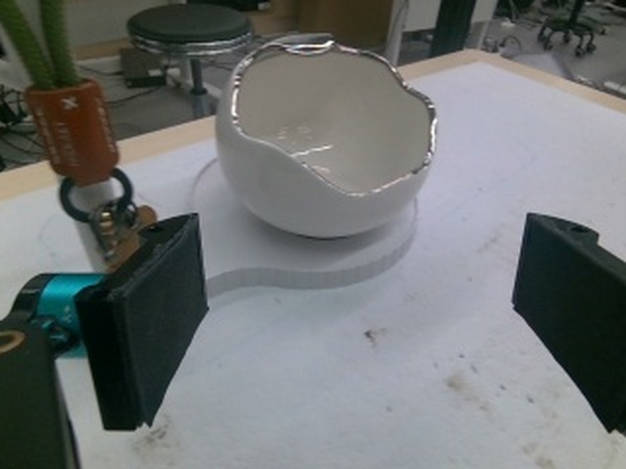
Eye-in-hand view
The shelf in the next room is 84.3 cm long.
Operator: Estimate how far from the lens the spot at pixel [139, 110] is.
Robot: Maybe 1874 mm.
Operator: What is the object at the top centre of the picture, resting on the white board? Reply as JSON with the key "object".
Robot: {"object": "bowl"}
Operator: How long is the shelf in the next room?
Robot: The shelf in the next room is 84.3 cm long.
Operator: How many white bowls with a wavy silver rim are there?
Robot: Just one
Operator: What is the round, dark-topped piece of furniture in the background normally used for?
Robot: Sitting on
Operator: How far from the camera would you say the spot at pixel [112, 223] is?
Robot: 177 mm.
